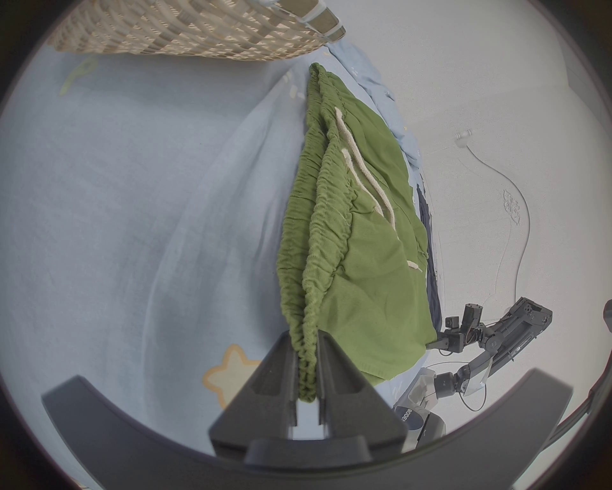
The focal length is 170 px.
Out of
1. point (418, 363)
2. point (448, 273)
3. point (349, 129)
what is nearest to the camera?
point (349, 129)

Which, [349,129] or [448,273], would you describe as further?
[448,273]

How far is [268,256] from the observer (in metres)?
0.092

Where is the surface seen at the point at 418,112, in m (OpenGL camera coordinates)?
(1.118, 1.314, -1.155)

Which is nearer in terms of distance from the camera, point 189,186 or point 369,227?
point 189,186

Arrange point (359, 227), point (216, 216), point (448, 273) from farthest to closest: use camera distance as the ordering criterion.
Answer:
point (448, 273) → point (359, 227) → point (216, 216)

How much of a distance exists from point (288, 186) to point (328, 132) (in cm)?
6.3

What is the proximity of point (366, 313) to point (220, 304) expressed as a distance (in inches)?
3.74

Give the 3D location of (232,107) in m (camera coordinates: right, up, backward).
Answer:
(-0.050, 0.094, -0.086)

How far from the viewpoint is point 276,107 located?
113 mm

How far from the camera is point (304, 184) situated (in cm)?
10.9

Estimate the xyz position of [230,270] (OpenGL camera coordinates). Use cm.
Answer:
(-3.7, -1.2, -7.6)

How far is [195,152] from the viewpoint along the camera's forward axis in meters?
0.069

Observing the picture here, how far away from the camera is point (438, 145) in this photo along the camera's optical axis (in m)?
0.970

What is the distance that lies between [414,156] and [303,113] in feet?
2.875

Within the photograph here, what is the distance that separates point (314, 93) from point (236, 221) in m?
0.176

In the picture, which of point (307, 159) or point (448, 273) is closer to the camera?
point (307, 159)

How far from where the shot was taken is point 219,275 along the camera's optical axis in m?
0.072

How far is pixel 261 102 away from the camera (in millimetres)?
103

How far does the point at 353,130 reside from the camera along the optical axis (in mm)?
149

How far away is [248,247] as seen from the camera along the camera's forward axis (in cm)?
8.5

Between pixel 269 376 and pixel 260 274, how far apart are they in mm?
50

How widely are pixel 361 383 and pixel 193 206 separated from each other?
10.3 cm
